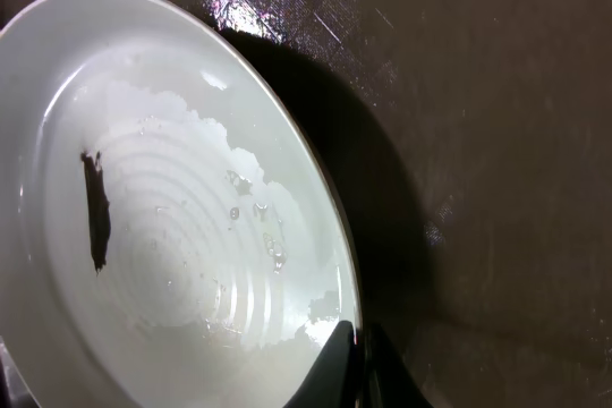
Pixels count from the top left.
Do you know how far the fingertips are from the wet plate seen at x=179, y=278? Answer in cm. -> 7.5
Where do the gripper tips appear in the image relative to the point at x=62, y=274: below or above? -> below
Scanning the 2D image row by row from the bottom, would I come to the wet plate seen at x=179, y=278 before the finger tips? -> no
